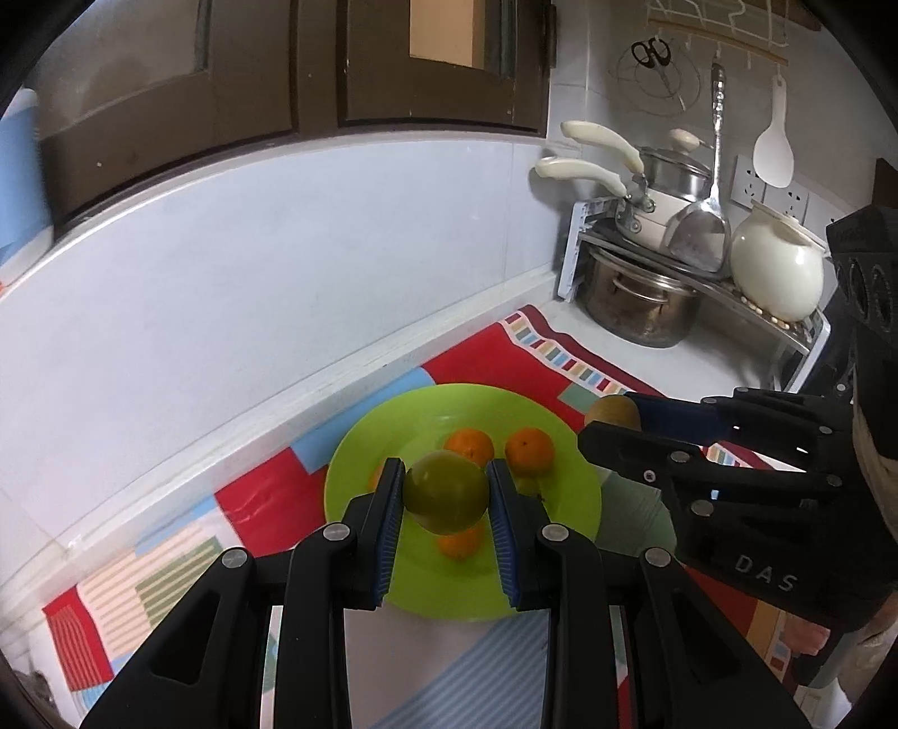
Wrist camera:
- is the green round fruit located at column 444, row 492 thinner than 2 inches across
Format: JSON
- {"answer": true}
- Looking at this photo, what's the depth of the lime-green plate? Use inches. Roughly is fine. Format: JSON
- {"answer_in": 8}
